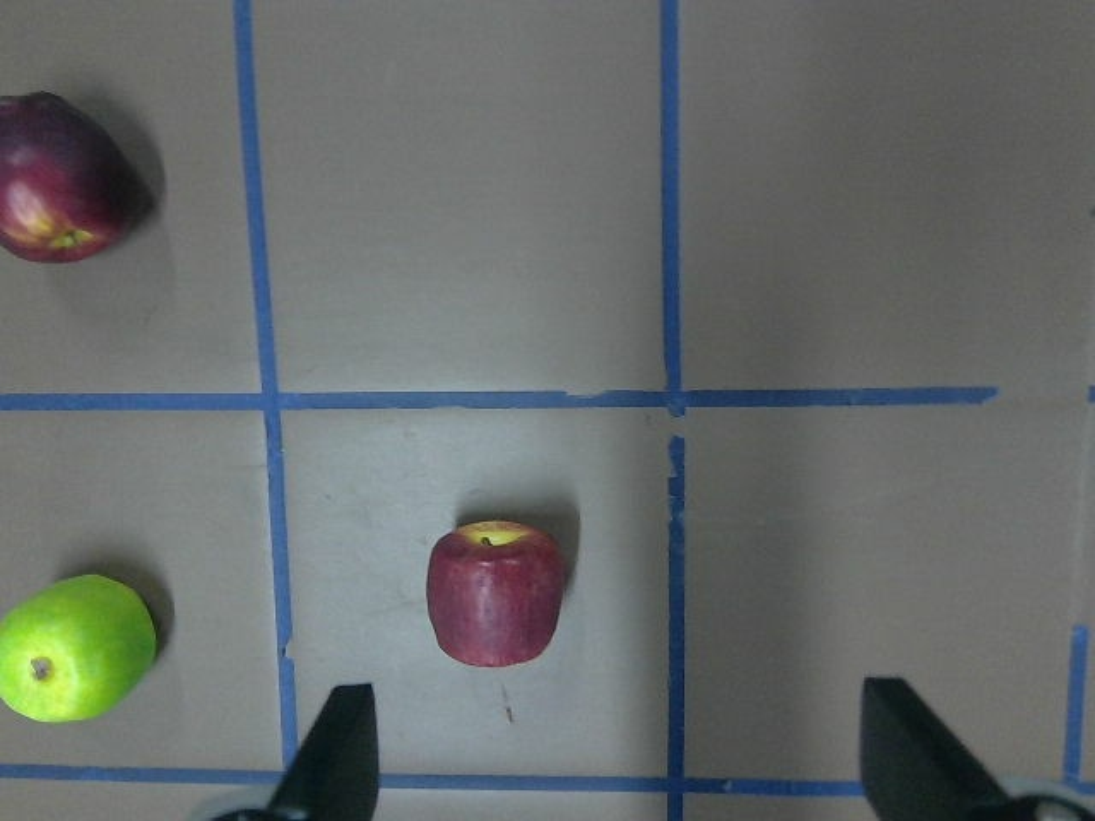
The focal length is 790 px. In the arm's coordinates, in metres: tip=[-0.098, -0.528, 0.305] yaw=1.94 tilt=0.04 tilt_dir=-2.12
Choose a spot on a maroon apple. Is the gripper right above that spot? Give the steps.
Maroon apple: pixel (497, 580)
Where the gripper would land: (591, 469)
Error right in the picture ≈ -0.051 m
Error up in the picture ≈ -0.047 m
Picture right, in the arm's axes = (cos(yaw), sin(yaw)) = (cos(1.94), sin(1.94)) = (-0.361, 0.933)
Picture up, in the arm's axes = (-sin(yaw), cos(yaw)) = (-0.933, -0.361)
Move = error right × picture right + error up × picture up = -0.051 × (-0.361, 0.933) + (-0.047) × (-0.933, -0.361) = (0.062, -0.031) m
Goal = tip + move = (-0.098, -0.528) + (0.062, -0.031) = (-0.036, -0.559) m
Distance to move = √(0.062² + (-0.031)²) = 0.069 m
Lined up (within 0.02 m)? 0.069 ≥ 0.02, so no
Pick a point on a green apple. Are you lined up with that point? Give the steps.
Green apple: pixel (77, 642)
Where the gripper would land: (591, 469)
Error right in the picture ≈ -0.282 m
Error up in the picture ≈ -0.082 m
Picture right, in the arm's axes = (cos(yaw), sin(yaw)) = (cos(1.94), sin(1.94)) = (-0.361, 0.933)
Picture up, in the arm's axes = (-sin(yaw), cos(yaw)) = (-0.933, -0.361)
Move = error right × picture right + error up × picture up = -0.282 × (-0.361, 0.933) + (-0.082) × (-0.933, -0.361) = (0.178, -0.234) m
Goal = tip + move = (-0.098, -0.528) + (0.178, -0.234) = (0.080, -0.762) m
Distance to move = √(0.178² + (-0.234)²) = 0.294 m
Lined up (within 0.02 m)? 0.294 ≥ 0.02, so no
